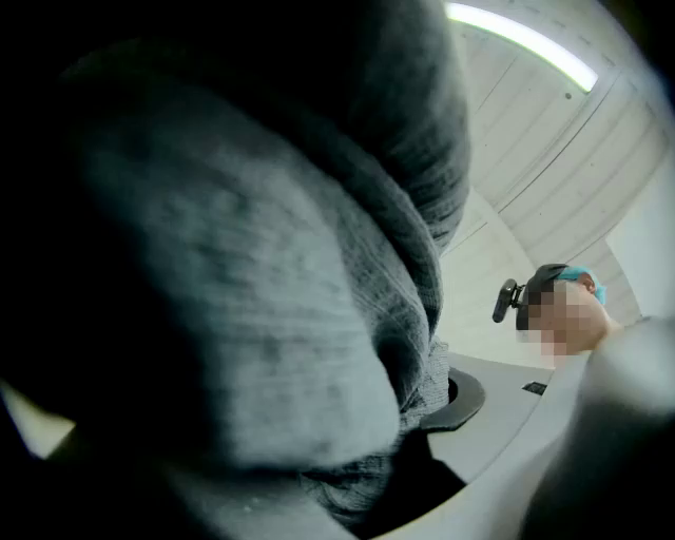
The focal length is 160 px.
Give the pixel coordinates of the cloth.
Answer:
[265, 265]

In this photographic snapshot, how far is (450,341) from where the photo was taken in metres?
1.193
